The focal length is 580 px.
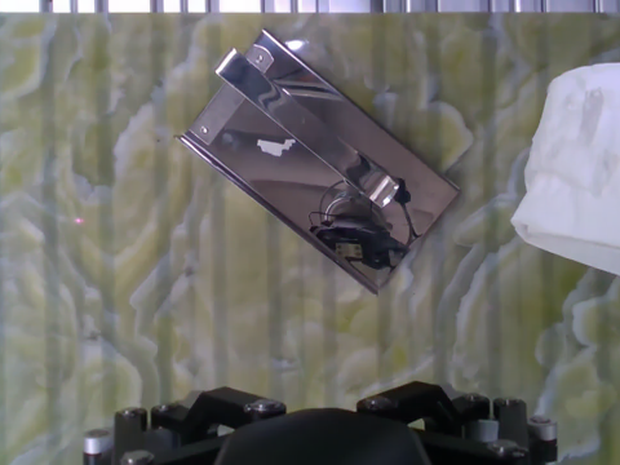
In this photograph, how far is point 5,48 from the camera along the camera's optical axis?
428 mm

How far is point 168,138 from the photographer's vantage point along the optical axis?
427 millimetres

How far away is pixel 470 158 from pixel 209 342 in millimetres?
233

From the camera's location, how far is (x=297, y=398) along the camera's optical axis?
0.43 metres

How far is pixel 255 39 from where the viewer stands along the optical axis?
42.5cm

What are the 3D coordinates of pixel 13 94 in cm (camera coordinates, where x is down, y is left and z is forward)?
(-9.9, 21.2, 42.9)

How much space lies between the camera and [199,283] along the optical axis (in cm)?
42.7

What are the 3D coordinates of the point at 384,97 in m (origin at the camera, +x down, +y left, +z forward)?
(-0.099, -0.054, 0.424)

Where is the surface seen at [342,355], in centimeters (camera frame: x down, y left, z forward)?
(9.0, -2.4, 42.5)

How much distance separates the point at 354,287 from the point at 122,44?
0.797ft

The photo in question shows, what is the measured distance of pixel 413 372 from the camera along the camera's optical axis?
424 mm

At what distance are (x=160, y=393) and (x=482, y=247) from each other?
256mm

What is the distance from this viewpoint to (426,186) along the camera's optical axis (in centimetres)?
41.8

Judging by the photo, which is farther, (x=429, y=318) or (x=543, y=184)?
(x=429, y=318)

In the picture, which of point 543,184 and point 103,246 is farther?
point 103,246

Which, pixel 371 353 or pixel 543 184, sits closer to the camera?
pixel 543 184

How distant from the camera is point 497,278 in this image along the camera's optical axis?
42.3cm

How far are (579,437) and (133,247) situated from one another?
352mm

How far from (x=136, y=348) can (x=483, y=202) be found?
273 millimetres

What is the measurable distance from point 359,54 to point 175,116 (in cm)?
14.1

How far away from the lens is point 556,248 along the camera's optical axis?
1.355ft
